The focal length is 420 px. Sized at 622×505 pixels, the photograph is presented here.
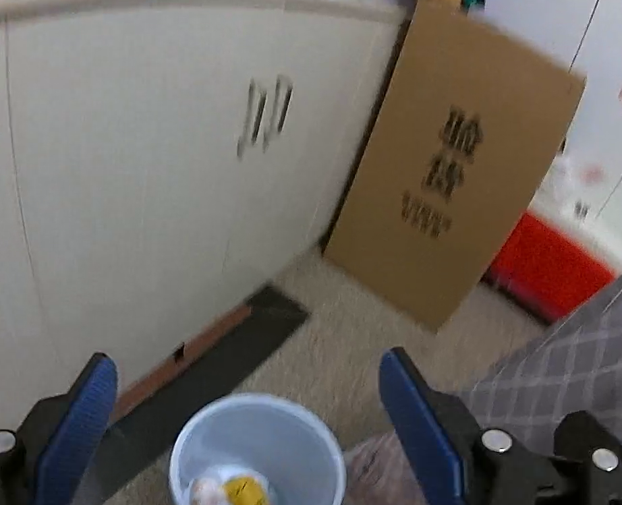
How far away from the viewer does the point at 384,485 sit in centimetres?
50.3

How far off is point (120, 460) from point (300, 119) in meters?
0.74

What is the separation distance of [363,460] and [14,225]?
56.4cm

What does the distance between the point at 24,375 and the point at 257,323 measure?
64.1cm

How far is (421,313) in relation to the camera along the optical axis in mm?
1195

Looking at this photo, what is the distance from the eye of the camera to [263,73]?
1.811ft

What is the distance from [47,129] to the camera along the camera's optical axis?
0.31 metres

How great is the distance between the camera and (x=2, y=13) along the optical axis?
0.21 metres

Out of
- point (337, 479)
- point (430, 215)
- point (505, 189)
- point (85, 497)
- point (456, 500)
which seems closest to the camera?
point (456, 500)

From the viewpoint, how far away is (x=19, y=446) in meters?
0.06

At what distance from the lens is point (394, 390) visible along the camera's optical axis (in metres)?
0.11

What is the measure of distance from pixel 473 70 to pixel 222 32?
632 millimetres

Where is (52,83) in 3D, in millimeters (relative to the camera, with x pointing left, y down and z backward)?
(218, -149, -287)

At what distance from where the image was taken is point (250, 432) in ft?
2.09

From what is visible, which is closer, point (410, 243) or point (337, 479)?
point (337, 479)

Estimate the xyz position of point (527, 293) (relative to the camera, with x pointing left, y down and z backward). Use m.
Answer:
(-0.789, 0.146, -1.353)

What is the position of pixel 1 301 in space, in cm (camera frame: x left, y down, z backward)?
(33.2, 5.6, -35.7)

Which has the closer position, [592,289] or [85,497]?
[85,497]

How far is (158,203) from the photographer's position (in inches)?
20.42

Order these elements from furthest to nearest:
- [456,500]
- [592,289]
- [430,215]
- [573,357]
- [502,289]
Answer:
[502,289] → [592,289] → [430,215] → [573,357] → [456,500]

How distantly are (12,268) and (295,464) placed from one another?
1.699 feet

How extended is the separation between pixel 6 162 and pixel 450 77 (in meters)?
0.89

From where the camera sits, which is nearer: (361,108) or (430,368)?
(361,108)
